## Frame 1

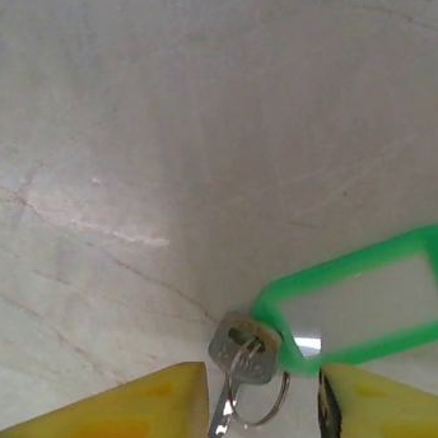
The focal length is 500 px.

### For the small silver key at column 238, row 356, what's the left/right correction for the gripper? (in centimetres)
0.5 centimeters left

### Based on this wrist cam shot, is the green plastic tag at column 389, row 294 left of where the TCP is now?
no

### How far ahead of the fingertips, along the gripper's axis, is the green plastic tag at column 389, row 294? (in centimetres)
1.0 centimeters

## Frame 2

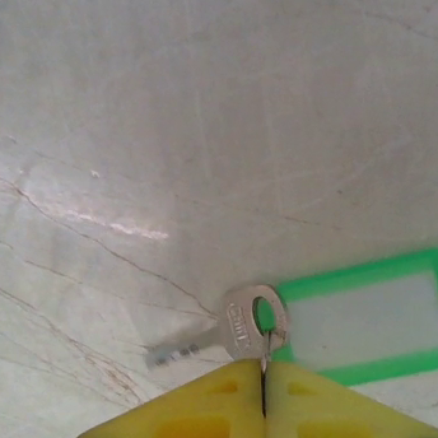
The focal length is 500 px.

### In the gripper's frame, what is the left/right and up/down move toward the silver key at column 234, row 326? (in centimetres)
0.6 centimeters left; 0.2 centimeters up

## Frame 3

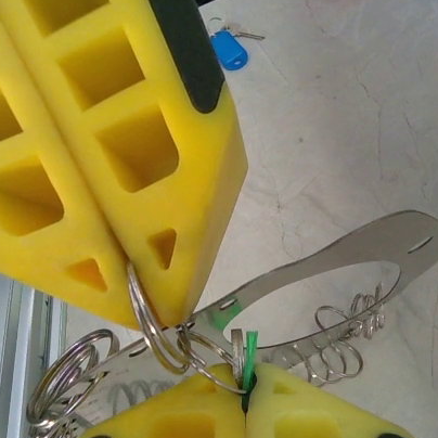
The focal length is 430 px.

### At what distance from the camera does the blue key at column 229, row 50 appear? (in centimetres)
34.6 centimeters

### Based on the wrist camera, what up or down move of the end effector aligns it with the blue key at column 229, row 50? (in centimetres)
5.1 centimeters up

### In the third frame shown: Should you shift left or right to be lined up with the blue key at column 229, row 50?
left

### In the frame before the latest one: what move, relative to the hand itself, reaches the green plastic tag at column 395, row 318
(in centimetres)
2.7 centimeters right; 0.5 centimeters up; 1.3 centimeters forward

